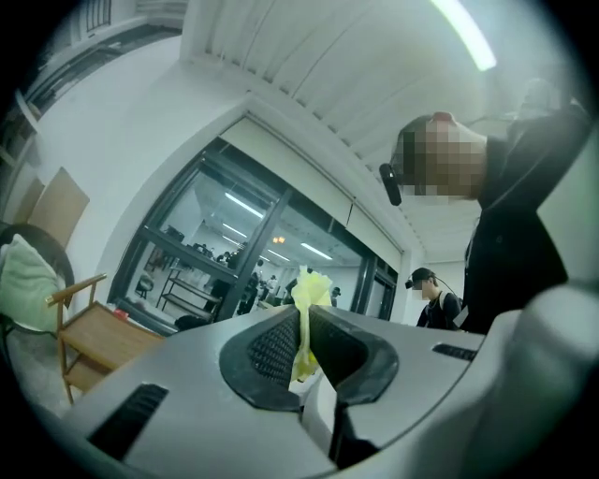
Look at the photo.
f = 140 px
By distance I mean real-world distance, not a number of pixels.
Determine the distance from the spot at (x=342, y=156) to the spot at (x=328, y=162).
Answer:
0.18 m
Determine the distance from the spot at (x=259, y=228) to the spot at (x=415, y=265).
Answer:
3.08 m
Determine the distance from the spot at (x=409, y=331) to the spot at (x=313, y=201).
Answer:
1.53 m
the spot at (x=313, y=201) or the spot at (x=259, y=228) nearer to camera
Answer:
the spot at (x=259, y=228)
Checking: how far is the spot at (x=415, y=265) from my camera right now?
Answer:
2.46 m
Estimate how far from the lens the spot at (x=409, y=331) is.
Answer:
0.05 m
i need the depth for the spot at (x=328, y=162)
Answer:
1.57 m
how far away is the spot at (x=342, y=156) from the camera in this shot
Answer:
1.55 m
